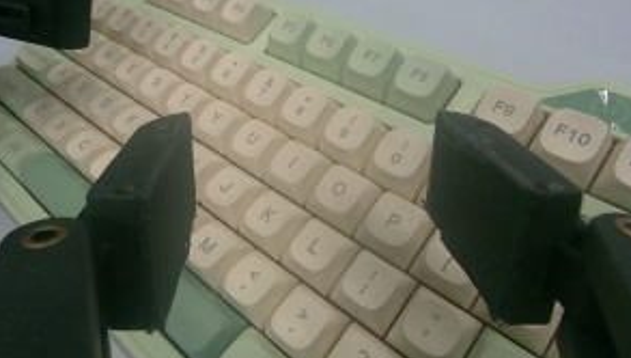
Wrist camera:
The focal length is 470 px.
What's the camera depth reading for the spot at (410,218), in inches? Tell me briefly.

The z-distance from the camera to the spot at (410,218) is 5.3 inches.

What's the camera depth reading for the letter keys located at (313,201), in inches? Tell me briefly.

The z-distance from the camera to the letter keys located at (313,201) is 5.8 inches.

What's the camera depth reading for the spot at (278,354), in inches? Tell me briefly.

The z-distance from the camera to the spot at (278,354) is 5.0 inches.

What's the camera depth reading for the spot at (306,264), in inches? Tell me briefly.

The z-distance from the camera to the spot at (306,264) is 5.3 inches.

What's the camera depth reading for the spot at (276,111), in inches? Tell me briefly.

The z-distance from the camera to the spot at (276,111) is 6.5 inches.

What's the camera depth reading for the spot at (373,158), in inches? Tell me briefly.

The z-distance from the camera to the spot at (373,158) is 5.7 inches.

